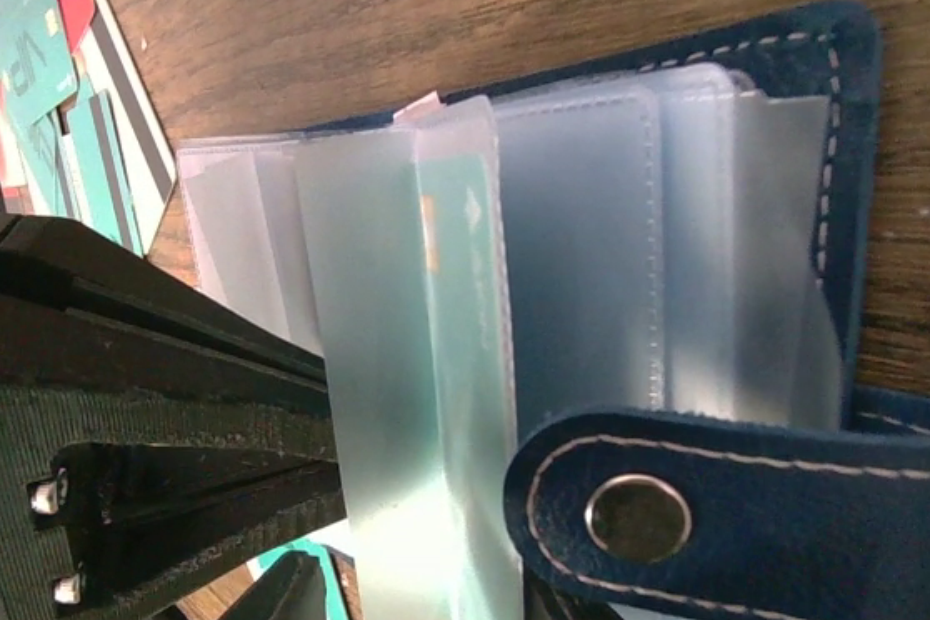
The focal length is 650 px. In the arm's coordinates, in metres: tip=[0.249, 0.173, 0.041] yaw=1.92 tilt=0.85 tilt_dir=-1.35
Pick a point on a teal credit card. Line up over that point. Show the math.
Teal credit card: pixel (30, 47)
Spot straight below the gripper: (553, 512)
Gap right in the picture ~ -0.276 m
Gap up in the picture ~ 0.097 m
Picture right, in the arm's axes = (cos(yaw), sin(yaw)) = (cos(1.92), sin(1.92)) = (-0.342, 0.940)
Picture up, in the arm's axes = (-sin(yaw), cos(yaw)) = (-0.940, -0.342)
Move = gap right * picture right + gap up * picture up = -0.276 * (-0.342, 0.940) + 0.097 * (-0.940, -0.342) = (0.003, -0.293) m
New position = tip + move = (0.249, 0.173) + (0.003, -0.293) = (0.252, -0.120) m
Distance to move = sqrt(0.003**2 + (-0.293)**2) = 0.293 m
Lined up before moving (within 0.02 m)? 0.293 >= 0.02, so no
